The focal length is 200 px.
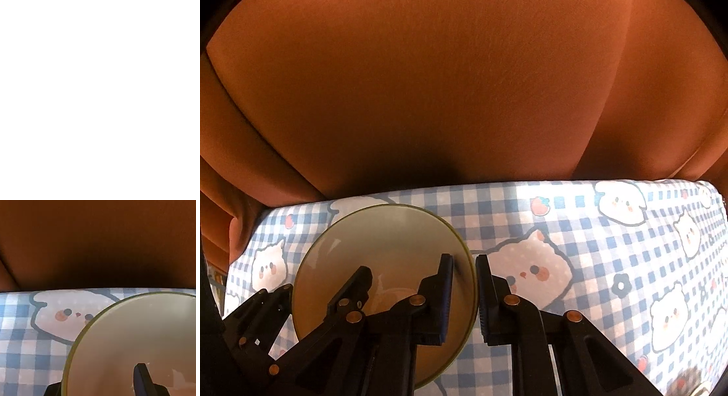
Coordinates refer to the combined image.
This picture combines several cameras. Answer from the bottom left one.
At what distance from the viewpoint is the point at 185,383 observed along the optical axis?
0.408ft

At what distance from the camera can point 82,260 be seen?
0.660ft

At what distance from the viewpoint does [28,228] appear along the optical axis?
16.1 cm

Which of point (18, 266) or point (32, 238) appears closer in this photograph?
point (32, 238)

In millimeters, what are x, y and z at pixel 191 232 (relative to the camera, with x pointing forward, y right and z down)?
(170, 91, -67)

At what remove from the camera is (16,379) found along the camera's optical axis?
0.523 feet

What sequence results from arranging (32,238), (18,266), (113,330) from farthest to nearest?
(18,266) > (32,238) > (113,330)

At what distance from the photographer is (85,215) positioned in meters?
0.16

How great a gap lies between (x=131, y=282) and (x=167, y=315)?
10.6 cm

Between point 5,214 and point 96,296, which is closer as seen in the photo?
point 5,214

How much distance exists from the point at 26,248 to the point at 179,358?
168 mm

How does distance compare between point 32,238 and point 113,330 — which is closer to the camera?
point 113,330

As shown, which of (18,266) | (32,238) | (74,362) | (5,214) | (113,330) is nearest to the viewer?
(74,362)

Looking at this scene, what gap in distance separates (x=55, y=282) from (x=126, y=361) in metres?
0.14

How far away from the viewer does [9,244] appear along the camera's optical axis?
6.82 inches

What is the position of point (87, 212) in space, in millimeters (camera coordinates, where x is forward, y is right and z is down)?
(154, -9, -72)

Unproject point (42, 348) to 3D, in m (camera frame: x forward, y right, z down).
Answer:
(0.181, -0.054, 0.048)

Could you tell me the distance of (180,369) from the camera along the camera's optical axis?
0.419 feet

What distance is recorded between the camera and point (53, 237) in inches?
6.82

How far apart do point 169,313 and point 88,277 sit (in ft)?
0.38

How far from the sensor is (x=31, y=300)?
0.21m

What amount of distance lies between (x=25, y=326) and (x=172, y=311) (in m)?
0.14

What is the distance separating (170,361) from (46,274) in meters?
0.16
